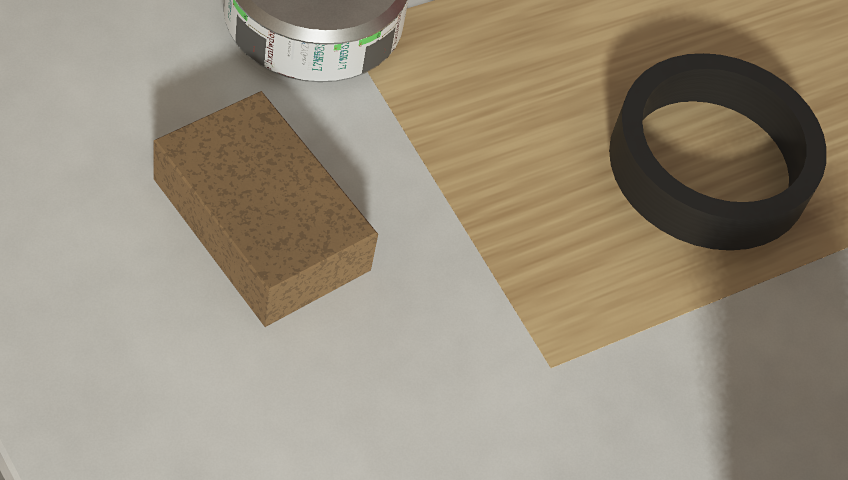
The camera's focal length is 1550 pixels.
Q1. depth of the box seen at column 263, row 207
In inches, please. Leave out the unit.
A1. 24.9

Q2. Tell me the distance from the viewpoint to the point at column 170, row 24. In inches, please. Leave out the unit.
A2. 28.3

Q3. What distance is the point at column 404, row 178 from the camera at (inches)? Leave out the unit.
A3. 27.1

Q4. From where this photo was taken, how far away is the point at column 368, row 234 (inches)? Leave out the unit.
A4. 24.9

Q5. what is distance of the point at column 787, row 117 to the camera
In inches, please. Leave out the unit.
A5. 28.2

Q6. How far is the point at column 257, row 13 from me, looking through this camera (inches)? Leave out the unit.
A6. 27.0

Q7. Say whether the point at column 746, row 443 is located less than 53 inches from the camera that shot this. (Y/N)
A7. Y

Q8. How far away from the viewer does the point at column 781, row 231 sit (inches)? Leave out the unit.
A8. 27.3

